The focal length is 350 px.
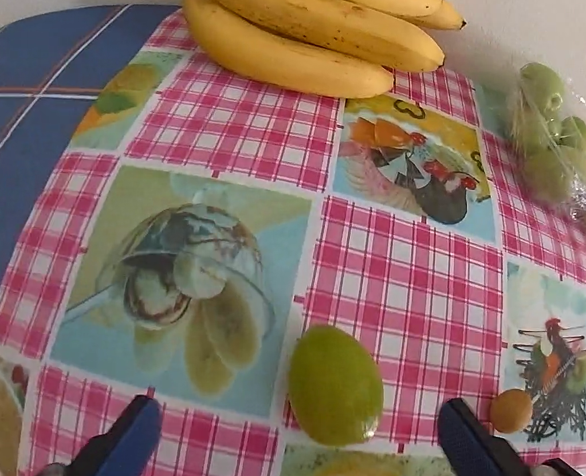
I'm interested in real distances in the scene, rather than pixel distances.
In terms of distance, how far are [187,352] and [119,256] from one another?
2.39 inches

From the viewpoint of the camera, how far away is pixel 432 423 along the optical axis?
0.486 ft

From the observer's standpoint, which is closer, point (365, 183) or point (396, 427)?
point (396, 427)

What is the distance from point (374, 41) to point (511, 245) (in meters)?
0.160

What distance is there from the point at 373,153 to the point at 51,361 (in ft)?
0.714

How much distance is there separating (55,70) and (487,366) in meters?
0.385

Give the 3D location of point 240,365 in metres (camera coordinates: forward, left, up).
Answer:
(0.149, 0.024, -0.056)

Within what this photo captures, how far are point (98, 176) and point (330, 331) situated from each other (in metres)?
0.155

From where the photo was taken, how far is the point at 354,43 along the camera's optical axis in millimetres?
202

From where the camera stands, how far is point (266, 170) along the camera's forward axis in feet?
0.643

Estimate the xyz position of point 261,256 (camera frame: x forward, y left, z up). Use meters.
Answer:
(0.173, 0.015, -0.009)

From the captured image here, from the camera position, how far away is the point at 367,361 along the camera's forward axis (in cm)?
12.9

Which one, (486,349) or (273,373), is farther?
(486,349)

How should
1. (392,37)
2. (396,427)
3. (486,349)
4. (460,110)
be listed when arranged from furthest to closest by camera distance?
(460,110) → (392,37) → (486,349) → (396,427)

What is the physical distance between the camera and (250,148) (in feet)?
0.665

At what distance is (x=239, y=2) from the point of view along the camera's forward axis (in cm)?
19.5

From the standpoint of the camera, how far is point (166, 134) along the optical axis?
0.201 meters

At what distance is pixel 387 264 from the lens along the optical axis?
0.597ft

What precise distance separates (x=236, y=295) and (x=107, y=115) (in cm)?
15.4

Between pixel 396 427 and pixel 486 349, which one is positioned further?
pixel 486 349

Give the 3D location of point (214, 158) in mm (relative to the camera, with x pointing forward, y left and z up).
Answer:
(195, 44, 46)

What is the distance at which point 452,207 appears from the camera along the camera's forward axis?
0.207m

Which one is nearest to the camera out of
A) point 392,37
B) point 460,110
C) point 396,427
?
point 396,427
